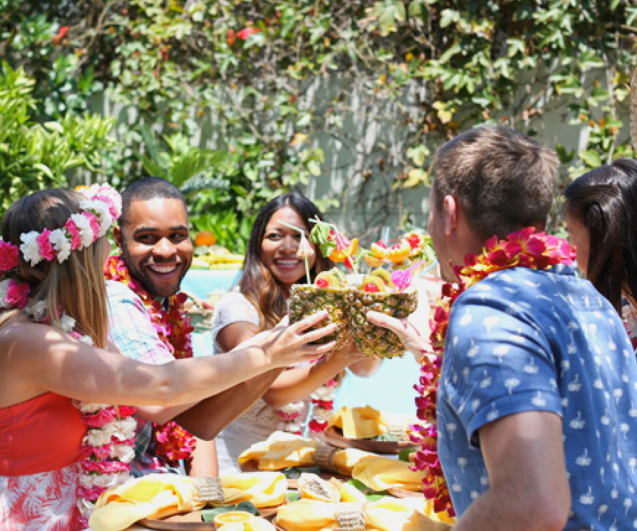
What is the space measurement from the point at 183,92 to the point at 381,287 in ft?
16.7

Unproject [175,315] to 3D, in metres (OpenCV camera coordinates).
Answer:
(-0.55, 0.19, 3.26)

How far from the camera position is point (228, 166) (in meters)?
6.64

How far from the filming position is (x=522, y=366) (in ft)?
4.07

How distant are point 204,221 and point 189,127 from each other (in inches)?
33.7

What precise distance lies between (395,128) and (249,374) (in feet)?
14.2

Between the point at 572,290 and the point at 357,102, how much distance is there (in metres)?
5.33

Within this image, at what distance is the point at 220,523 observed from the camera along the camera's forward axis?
79.7 inches

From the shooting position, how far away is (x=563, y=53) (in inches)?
228

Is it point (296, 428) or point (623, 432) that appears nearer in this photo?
point (623, 432)

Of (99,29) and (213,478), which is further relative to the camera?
(99,29)

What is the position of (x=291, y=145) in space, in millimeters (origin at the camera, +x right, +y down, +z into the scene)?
(-217, -955, 6733)

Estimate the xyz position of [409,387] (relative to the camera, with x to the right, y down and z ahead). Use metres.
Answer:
(0.51, 0.68, 4.69)

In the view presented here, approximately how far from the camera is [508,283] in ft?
4.42

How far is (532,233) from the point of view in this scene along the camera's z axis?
1.45 m

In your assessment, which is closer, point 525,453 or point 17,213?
point 525,453

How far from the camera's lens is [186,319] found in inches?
131

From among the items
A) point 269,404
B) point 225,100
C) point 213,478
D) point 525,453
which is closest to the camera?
point 525,453

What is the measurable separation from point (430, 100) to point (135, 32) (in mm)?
2647

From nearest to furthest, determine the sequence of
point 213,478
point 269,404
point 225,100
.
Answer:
point 213,478
point 269,404
point 225,100

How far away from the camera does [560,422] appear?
123 cm

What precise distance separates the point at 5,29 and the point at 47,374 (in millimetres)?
6027

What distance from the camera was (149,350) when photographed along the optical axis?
2.78 m
